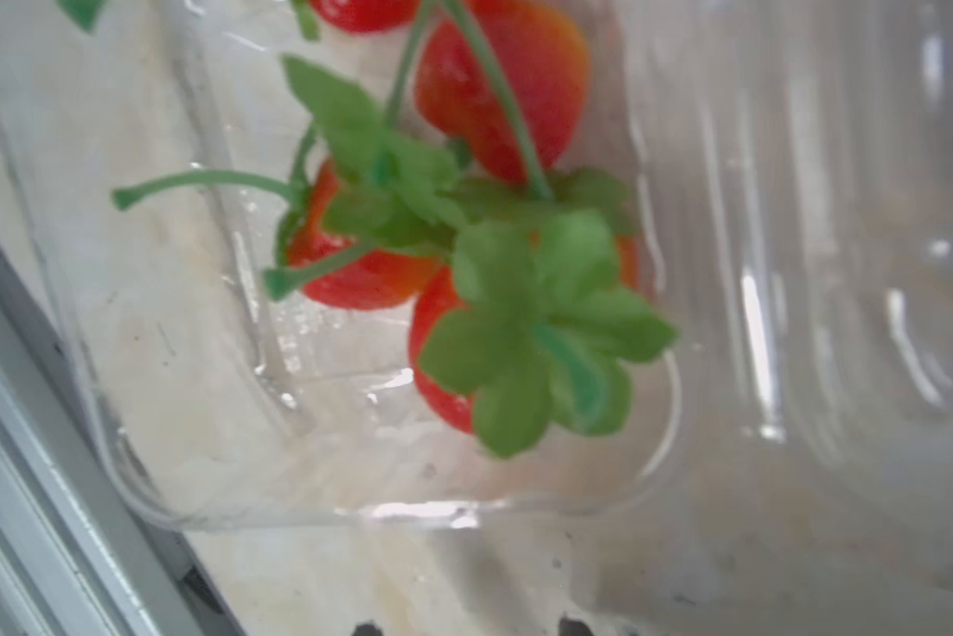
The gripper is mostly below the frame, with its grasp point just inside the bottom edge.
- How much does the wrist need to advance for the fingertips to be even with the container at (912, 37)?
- Approx. 0.012 m.
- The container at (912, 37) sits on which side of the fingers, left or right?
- Right, I think.
